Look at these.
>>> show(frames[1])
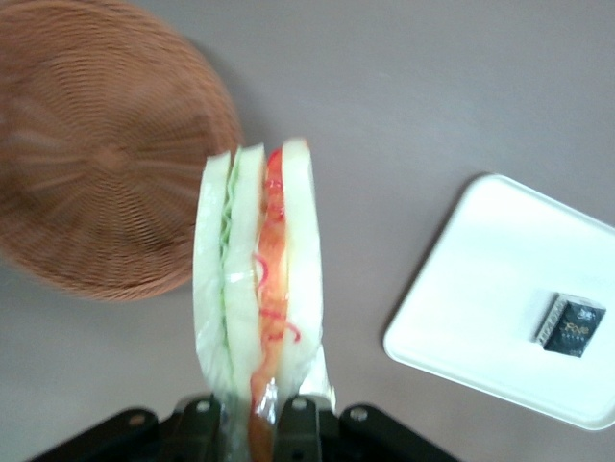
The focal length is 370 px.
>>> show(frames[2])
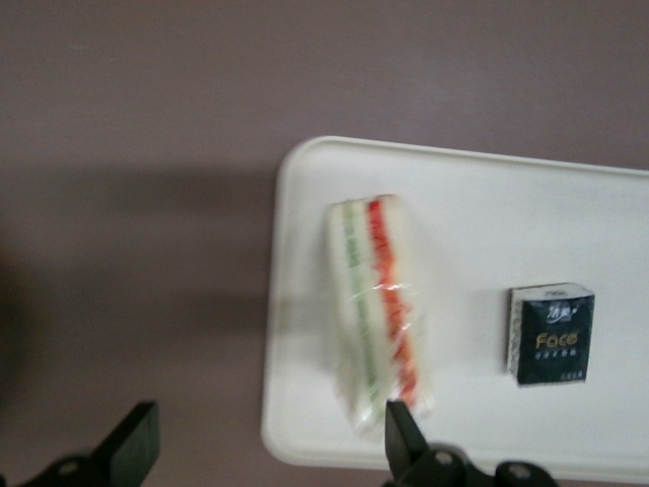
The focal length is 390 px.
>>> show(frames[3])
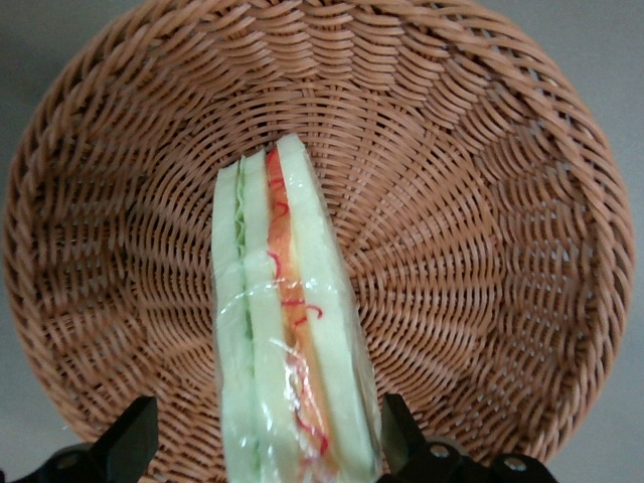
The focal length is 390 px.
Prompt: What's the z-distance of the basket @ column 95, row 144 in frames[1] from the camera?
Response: Around 391 mm

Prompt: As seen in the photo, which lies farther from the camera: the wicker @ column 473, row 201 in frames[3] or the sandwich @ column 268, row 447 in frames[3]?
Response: The wicker

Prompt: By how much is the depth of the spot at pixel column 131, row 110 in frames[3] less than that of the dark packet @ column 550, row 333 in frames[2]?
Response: 120 mm

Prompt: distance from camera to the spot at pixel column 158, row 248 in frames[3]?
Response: Around 221 mm

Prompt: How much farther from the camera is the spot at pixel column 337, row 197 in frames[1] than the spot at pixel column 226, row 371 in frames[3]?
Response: 283 mm

